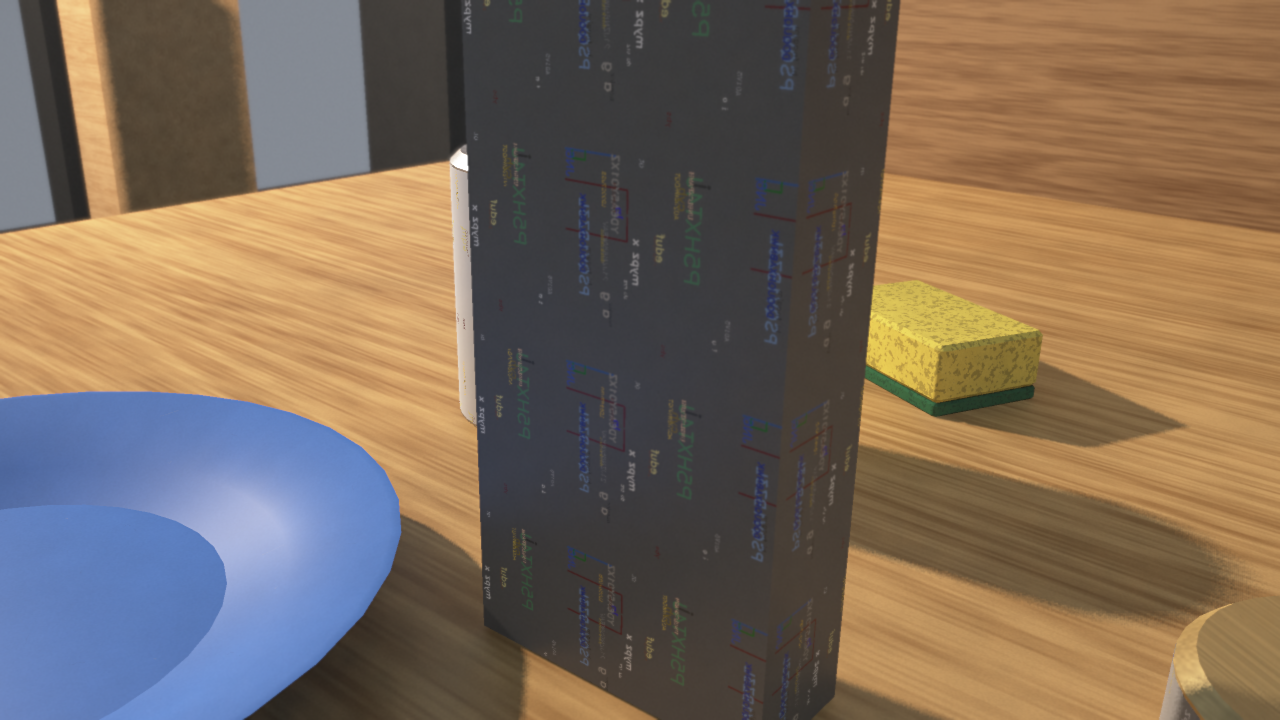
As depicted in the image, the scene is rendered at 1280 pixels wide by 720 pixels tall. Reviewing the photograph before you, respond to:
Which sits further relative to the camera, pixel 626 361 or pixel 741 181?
pixel 626 361

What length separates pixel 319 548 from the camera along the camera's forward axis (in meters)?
0.33

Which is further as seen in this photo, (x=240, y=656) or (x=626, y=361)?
(x=240, y=656)

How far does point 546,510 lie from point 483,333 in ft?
0.16

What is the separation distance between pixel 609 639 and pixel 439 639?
0.06 meters

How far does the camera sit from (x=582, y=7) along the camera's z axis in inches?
9.26

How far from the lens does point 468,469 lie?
0.41 metres

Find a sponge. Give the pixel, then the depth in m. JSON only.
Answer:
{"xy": [948, 350], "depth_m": 0.457}

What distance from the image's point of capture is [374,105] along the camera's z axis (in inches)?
129.94

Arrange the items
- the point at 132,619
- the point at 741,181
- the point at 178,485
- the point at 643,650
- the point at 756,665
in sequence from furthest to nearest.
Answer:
the point at 178,485
the point at 132,619
the point at 643,650
the point at 756,665
the point at 741,181

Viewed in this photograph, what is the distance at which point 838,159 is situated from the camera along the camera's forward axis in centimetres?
22.4

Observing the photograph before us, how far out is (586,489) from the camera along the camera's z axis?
274mm

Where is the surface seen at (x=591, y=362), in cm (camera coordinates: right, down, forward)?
(-1.1, 0.1, 26.1)

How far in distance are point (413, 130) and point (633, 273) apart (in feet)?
10.19

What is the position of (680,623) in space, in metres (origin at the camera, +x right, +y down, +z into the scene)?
(0.010, 0.063, 0.266)

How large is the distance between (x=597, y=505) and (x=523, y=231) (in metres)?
0.07

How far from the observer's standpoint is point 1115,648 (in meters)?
0.31

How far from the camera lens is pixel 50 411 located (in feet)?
1.32
